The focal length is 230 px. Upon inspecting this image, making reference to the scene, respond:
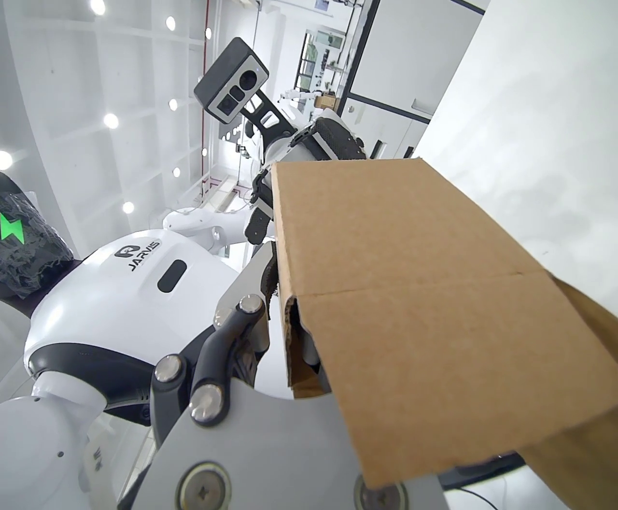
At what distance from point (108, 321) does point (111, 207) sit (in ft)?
16.187

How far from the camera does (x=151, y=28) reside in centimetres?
402.2

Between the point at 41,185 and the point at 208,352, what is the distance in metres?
4.550

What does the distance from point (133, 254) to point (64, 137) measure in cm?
438.2

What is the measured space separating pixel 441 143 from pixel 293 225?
24.84 inches

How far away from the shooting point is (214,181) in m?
6.727

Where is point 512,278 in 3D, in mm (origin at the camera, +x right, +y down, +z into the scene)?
(66, 10, 67)

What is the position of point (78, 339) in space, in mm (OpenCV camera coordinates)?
(-274, 116, 276)

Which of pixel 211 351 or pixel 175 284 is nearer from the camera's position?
pixel 211 351

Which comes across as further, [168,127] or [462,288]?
[168,127]

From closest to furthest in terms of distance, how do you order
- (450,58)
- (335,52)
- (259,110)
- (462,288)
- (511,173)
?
(462,288), (259,110), (511,173), (450,58), (335,52)

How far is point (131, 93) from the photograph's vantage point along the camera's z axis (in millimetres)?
3990

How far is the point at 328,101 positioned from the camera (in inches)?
42.83

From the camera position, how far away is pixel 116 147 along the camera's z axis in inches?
154.20

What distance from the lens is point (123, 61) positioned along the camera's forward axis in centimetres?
368.0

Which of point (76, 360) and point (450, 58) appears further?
point (450, 58)

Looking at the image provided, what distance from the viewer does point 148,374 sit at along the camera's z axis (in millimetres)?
311

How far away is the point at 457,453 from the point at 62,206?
4773 millimetres

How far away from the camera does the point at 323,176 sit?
11.0 cm

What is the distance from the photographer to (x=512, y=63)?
1.209ft

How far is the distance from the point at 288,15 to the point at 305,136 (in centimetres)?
760.6

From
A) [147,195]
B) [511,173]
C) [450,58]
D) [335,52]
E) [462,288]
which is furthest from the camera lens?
[335,52]

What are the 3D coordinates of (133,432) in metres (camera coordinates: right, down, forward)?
(-2.954, 3.327, 3.911)
